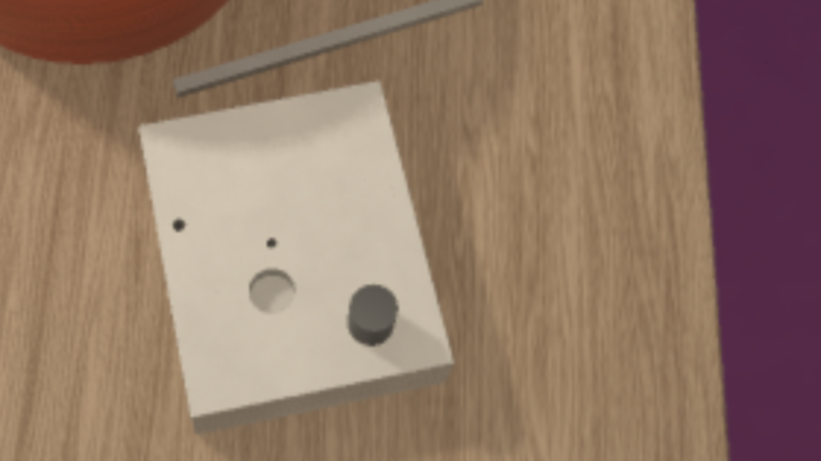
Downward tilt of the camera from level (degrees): 69
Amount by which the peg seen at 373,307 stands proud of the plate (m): 0.028
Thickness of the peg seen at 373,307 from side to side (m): 0.025
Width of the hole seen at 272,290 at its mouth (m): 0.025
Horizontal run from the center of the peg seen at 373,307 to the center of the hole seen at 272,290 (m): 0.056
